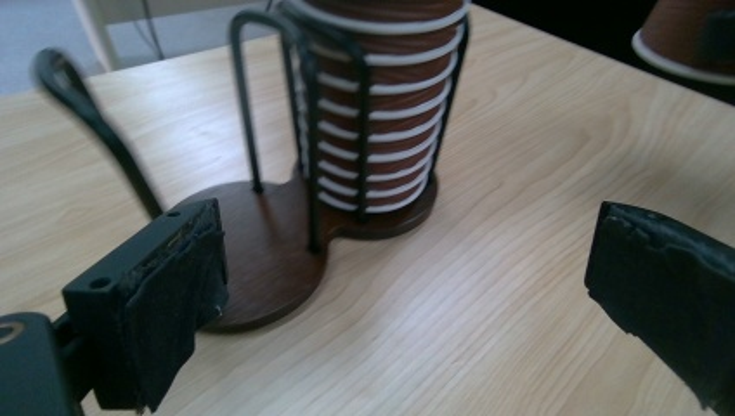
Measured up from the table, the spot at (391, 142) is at seven centimetres.
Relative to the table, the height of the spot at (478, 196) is zero centimetres.
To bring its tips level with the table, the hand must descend eleven centimetres.
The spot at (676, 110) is zero centimetres above the table.
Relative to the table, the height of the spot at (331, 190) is three centimetres.
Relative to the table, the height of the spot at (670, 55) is eleven centimetres.
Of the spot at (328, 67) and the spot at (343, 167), the spot at (328, 67) is higher.
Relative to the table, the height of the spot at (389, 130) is eight centimetres.
